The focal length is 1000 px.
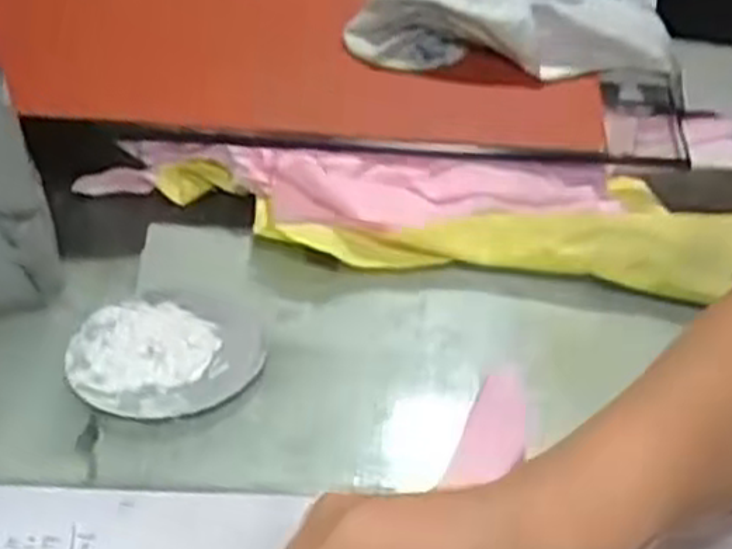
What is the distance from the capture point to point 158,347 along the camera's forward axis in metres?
0.46

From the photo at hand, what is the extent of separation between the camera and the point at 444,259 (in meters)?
0.51

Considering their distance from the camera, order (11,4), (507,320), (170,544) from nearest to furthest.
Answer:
(170,544)
(507,320)
(11,4)

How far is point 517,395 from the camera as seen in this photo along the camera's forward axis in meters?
0.44

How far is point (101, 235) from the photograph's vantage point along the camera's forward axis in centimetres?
54.7

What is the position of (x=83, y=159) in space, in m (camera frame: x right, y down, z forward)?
(-0.159, -0.064, 0.597)

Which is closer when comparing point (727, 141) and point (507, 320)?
point (507, 320)

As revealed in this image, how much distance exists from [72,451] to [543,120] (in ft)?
1.22

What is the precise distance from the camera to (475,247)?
1.681 ft

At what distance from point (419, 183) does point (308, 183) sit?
6.3 cm

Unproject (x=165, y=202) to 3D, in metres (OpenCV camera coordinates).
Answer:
(-0.107, -0.037, 0.558)

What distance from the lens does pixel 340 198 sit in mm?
527

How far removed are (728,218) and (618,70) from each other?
5.23 inches

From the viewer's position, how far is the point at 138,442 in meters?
0.42

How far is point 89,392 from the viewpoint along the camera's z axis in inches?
17.37

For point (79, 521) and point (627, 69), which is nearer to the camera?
point (79, 521)

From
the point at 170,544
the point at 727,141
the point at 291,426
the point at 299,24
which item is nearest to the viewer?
the point at 170,544

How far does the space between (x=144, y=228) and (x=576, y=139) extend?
0.30m

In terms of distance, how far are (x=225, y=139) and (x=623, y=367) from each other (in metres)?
0.25

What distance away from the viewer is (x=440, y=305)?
0.49m

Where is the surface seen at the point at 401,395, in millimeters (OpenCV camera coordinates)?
(16, 53, 438)

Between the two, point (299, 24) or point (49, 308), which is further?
point (299, 24)

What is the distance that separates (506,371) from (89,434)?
183 mm
